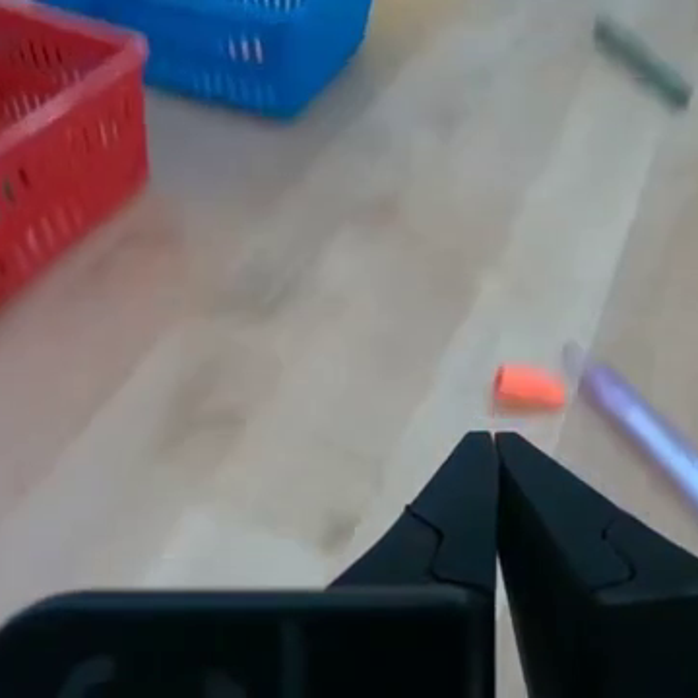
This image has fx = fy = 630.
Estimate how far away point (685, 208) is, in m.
0.281
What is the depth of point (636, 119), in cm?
32.2
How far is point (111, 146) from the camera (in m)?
0.237
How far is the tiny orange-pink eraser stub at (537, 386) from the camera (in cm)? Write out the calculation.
Real size ≈ 2.5 cm
Endpoints: (493, 386), (563, 386)
Size in the image = 563 − 493 = 70 px
Distance = focal length × real size ÷ size in the image = 630 × 2.5 ÷ 70 = 22.5 cm
